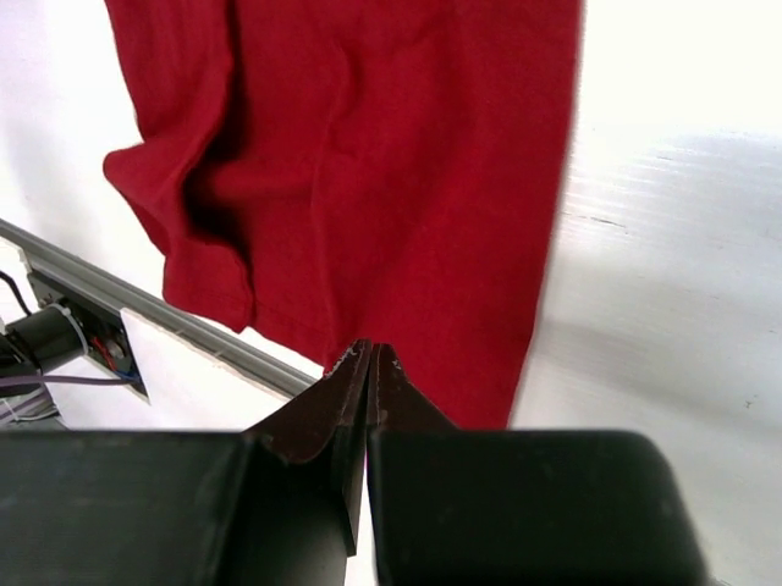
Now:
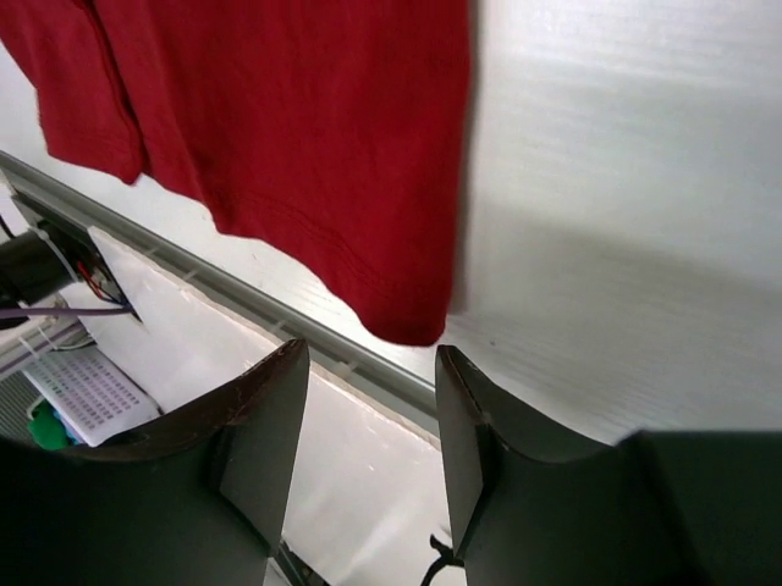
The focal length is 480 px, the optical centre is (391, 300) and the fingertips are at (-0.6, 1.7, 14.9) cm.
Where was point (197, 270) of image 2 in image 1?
[223, 350]
